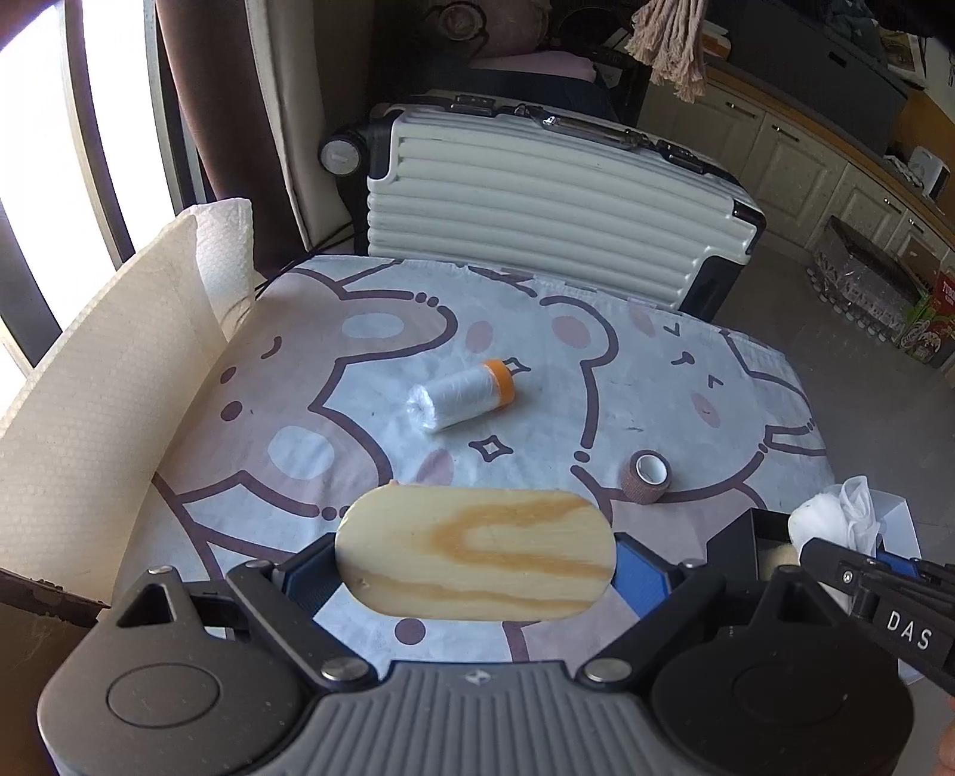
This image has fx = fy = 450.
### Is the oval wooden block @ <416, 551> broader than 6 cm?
No.

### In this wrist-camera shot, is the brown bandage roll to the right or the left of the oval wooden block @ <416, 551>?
Right.

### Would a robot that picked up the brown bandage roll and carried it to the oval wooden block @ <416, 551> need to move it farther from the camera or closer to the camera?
Closer.

